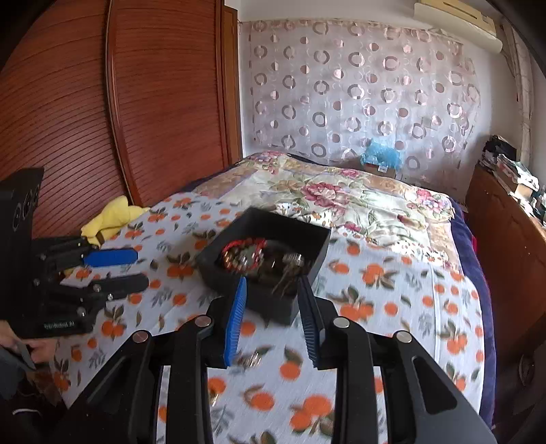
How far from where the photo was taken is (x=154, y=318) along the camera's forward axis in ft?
0.735

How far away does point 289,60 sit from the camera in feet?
4.996

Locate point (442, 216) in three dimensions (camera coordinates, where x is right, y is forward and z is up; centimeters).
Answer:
(94.9, 88.5, 8.1)

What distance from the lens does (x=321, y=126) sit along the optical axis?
5.918ft

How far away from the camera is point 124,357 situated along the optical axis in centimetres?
5.0

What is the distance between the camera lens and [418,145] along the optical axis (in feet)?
4.729

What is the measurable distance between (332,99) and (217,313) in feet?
6.692

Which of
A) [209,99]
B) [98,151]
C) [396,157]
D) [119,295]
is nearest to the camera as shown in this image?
[119,295]

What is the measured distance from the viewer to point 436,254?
2.165ft

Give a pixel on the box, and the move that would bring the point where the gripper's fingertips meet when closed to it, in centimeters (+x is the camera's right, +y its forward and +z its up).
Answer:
(262, 307), offset (-1.1, 8.9, -4.7)

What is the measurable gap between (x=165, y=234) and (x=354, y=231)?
26.99 inches

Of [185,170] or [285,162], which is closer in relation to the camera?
[185,170]

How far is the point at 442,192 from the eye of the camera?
1492mm

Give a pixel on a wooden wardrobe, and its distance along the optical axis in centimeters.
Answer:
(163, 95), 75.4 centimeters

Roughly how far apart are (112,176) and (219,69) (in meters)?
0.872

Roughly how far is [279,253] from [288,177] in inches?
40.01

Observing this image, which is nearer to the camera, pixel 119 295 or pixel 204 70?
pixel 119 295

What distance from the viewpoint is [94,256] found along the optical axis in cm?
14.7

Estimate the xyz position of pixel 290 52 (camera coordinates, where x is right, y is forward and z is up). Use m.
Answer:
(0.176, 1.461, 1.686)
